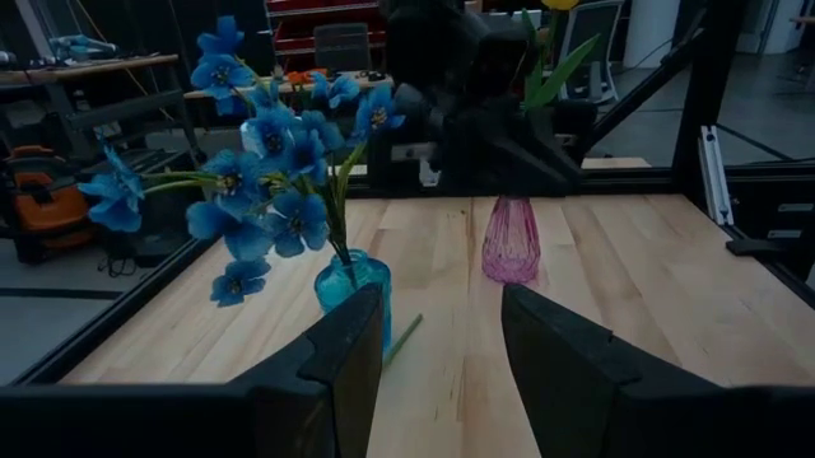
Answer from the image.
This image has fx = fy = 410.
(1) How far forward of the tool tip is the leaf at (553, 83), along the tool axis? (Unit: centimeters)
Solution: That'd be 30.3 centimeters.
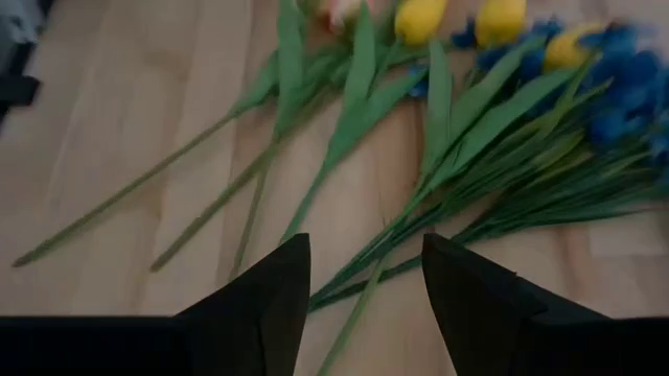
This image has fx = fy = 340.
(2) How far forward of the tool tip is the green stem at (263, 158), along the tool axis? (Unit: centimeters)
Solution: That'd be 13.4 centimeters.
